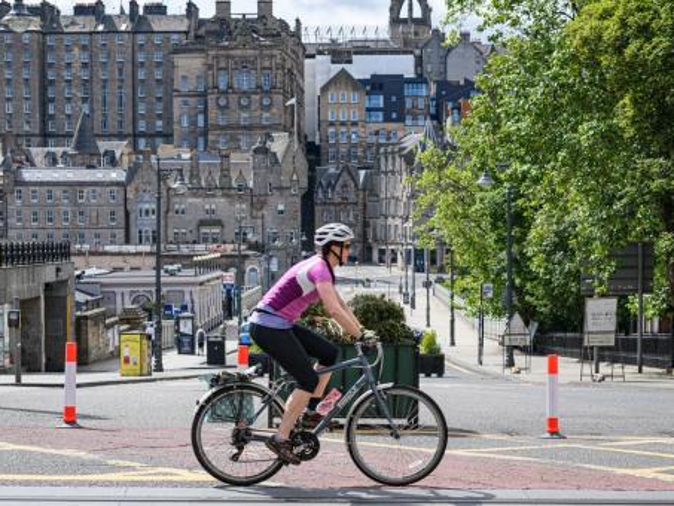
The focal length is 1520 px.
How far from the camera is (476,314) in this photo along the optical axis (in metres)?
70.2

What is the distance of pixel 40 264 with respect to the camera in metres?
44.8

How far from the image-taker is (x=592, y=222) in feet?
125

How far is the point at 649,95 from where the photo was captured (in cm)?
3448

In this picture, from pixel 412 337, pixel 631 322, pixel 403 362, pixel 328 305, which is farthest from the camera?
pixel 631 322

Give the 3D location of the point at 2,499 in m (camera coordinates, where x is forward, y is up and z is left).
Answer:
(10.39, -1.68, 2.29)

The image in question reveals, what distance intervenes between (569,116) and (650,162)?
3.72 meters

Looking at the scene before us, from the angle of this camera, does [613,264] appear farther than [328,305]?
Yes

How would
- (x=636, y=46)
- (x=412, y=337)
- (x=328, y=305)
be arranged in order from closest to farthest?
(x=328, y=305), (x=412, y=337), (x=636, y=46)

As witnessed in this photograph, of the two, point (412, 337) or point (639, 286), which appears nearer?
point (412, 337)

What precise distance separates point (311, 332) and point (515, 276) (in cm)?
5365

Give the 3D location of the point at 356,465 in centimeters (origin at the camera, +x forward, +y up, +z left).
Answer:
(1116, -155, -14)

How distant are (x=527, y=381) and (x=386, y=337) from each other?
20329 millimetres

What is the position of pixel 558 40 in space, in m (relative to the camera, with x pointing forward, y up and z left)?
(39.72, 5.52, -5.77)

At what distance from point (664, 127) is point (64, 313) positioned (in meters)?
20.6

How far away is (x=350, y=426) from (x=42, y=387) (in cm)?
1596

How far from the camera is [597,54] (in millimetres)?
36065

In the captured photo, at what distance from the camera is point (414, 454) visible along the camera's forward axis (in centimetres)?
1124

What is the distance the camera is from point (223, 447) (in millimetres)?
11277

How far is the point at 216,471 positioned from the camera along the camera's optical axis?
11.2 metres

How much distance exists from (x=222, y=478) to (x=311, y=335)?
4.04 ft

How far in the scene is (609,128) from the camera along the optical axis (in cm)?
3607
